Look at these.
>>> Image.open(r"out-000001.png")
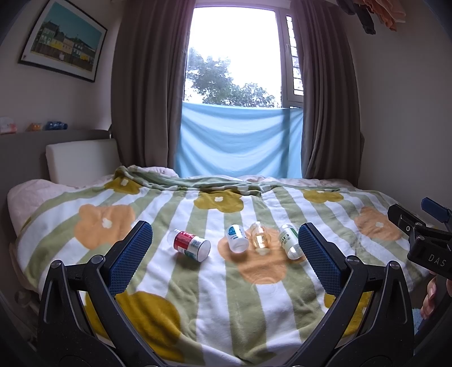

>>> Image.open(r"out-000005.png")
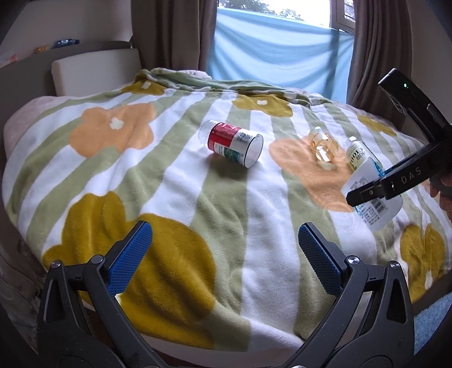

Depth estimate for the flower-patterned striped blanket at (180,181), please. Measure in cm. approx. 27.3 centimeters
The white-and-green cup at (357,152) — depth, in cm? approx. 30.4 centimeters
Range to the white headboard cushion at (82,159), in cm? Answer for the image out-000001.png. approx. 77.3 centimeters
